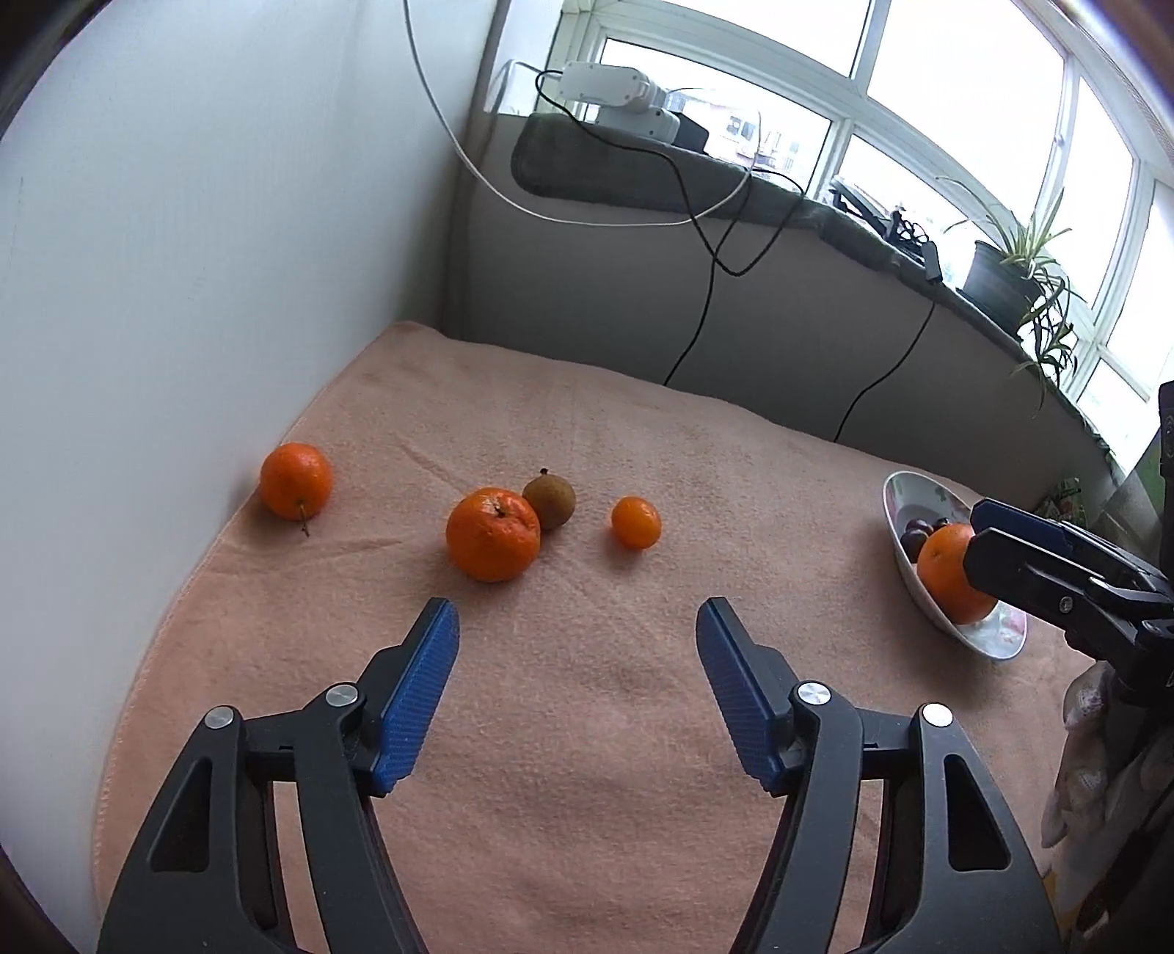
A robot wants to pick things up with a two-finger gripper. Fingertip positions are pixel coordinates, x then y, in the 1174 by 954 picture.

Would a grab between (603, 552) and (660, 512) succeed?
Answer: Yes

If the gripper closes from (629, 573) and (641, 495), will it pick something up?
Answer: Yes

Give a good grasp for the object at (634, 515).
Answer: [[595, 491], [677, 570]]

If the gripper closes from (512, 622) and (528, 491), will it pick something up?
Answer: No

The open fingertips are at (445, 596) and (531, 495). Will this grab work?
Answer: No

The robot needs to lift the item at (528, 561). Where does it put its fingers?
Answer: [[424, 535], [560, 554]]

